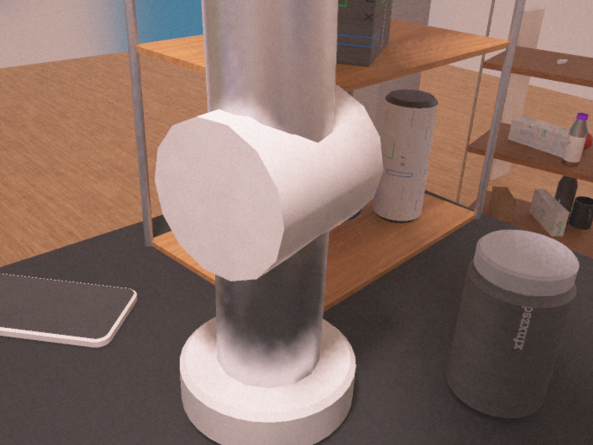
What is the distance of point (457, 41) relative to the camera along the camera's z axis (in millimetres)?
600

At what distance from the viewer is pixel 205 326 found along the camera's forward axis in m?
0.45

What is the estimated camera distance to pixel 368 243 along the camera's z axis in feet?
2.06

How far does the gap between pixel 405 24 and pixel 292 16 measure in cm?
41.3

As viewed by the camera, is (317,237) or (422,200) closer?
(317,237)

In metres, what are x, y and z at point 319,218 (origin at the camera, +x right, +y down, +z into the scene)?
(0.013, -0.002, 0.335)

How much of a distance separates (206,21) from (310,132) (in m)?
0.08

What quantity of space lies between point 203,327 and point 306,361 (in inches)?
3.51

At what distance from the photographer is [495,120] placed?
647mm

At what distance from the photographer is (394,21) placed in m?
0.69

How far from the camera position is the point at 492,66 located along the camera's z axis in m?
1.81

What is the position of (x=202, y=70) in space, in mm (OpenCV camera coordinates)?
(-72, -116, 475)

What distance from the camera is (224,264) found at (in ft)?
1.12

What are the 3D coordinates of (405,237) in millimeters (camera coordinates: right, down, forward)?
(113, 16, 642)

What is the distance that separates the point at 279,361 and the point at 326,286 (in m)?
0.18

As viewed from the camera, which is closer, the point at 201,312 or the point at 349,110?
the point at 349,110

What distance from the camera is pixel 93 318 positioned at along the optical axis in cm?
49.5

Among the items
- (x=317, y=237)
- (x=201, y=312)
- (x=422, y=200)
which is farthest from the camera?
(x=422, y=200)

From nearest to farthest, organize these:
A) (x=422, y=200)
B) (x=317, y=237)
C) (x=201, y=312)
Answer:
(x=317, y=237) → (x=201, y=312) → (x=422, y=200)

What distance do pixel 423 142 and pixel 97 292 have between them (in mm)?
344

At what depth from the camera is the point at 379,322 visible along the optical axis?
520mm

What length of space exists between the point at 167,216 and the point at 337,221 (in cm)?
9.8
